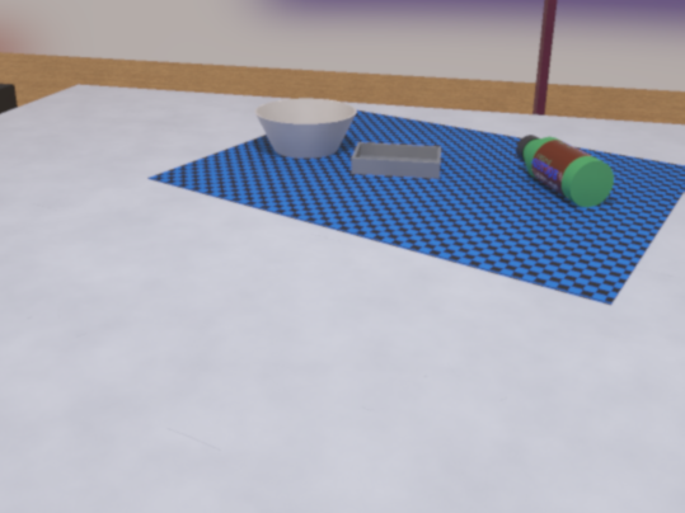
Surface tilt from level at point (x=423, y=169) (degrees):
88
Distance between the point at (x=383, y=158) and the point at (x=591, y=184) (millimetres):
231
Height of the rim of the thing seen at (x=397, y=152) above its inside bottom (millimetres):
14
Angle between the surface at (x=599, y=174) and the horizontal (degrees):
90
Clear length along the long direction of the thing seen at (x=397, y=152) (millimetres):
86
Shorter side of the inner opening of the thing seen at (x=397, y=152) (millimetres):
53
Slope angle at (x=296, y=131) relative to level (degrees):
66
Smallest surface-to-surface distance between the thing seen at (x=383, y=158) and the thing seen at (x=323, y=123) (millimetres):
20
